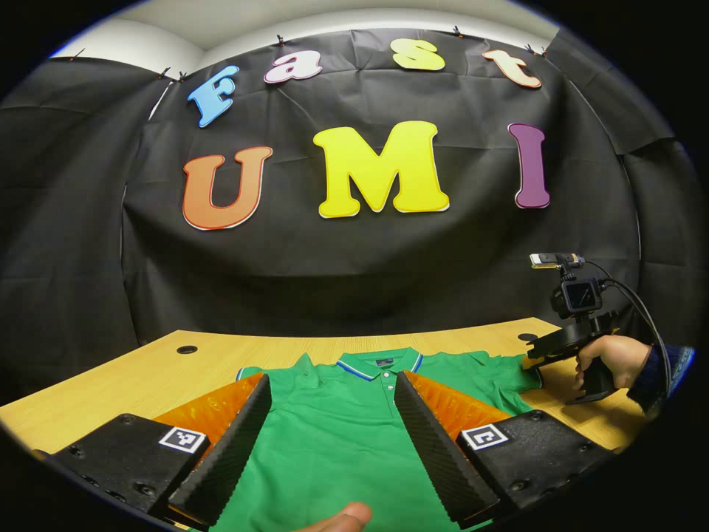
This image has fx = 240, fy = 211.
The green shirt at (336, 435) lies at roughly 23 cm from the camera.
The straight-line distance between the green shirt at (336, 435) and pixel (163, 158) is 98 cm.
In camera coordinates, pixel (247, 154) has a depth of 58 cm.
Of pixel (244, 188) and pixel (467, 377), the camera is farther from pixel (244, 188).
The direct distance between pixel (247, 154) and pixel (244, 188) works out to 13 cm.
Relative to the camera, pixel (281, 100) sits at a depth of 56 cm.
